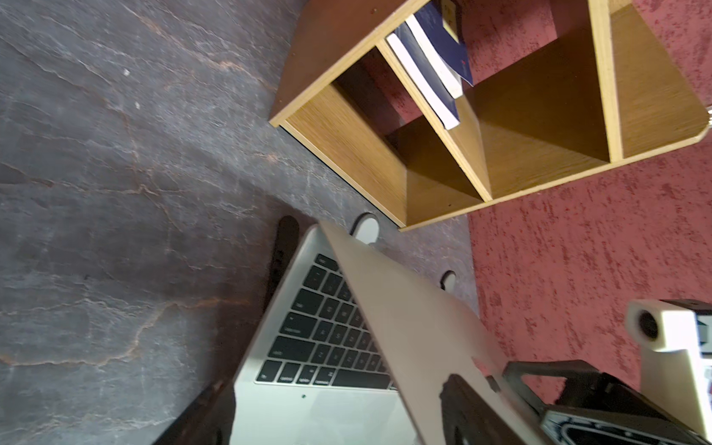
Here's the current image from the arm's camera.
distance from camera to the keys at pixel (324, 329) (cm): 23.5
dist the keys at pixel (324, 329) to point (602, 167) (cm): 40.8
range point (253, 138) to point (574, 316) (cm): 84.2
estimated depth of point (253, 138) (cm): 34.1
